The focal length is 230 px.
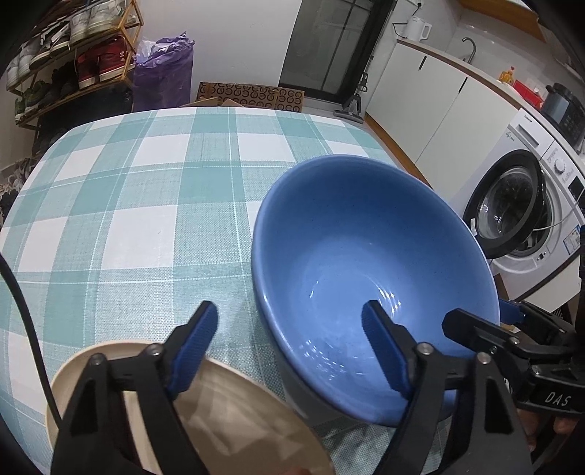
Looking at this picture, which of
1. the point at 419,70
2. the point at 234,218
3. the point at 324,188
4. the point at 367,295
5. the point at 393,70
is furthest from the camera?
the point at 393,70

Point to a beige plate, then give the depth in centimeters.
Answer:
(227, 413), 11.2 centimeters

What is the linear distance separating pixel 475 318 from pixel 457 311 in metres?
0.01

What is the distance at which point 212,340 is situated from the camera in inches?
5.95

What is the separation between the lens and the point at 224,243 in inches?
7.94

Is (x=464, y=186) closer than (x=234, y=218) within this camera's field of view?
No

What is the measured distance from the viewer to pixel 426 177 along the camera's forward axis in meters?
1.19

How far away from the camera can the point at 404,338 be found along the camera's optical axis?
0.248 feet

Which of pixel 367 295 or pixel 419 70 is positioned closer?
pixel 367 295

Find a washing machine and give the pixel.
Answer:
[523,204]

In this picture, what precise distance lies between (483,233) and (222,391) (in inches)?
37.91

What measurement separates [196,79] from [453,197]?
1.36m

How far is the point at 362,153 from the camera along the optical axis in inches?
14.54

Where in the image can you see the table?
(146, 204)

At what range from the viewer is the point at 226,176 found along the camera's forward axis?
0.25 meters

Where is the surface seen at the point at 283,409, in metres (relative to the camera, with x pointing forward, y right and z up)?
(0.100, -0.004, -0.093)

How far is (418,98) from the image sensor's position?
1.10 m

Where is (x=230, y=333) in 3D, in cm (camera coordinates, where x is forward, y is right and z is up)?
(15.8, -4.6, -6.9)

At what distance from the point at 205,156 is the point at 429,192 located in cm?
26.1

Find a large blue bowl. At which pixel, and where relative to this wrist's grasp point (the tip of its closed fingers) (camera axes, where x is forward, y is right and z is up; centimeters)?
(365, 263), offset (4.9, 6.3, 1.7)

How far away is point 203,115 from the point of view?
32.8cm
